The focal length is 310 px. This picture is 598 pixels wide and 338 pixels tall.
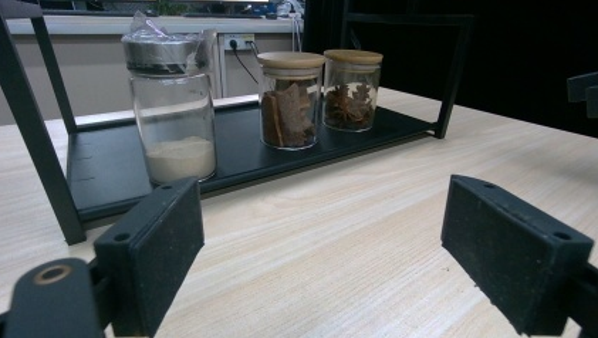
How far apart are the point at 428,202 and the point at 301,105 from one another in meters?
0.144

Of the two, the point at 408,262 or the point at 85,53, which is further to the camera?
the point at 85,53

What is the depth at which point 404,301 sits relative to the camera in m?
0.162

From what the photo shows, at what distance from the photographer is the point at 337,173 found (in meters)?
0.293

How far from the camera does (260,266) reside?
0.597 ft

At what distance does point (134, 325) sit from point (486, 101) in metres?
0.981

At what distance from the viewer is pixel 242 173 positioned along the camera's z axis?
10.01 inches

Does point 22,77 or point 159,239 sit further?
point 22,77

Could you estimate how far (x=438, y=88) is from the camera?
1.025 m

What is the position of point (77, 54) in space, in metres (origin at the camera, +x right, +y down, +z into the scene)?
(-0.949, -0.490, 1.298)

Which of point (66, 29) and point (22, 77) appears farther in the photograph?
point (66, 29)

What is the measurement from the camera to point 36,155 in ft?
0.545

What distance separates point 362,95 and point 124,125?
0.283 metres

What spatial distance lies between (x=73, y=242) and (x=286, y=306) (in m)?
0.143

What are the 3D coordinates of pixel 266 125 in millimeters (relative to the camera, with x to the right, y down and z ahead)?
(-34, -45, 317)

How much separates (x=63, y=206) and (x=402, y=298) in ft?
0.668

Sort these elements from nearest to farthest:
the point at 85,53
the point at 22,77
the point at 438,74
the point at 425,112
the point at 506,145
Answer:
the point at 22,77 < the point at 506,145 < the point at 425,112 < the point at 438,74 < the point at 85,53

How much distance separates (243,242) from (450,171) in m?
0.220

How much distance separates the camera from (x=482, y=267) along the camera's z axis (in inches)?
3.20

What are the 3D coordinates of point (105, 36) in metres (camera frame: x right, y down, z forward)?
(-0.844, -0.581, 1.325)

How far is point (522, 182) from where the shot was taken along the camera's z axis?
11.38 inches

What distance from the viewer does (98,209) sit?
201 mm

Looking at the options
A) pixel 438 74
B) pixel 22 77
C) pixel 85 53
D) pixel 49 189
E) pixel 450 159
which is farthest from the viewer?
pixel 85 53
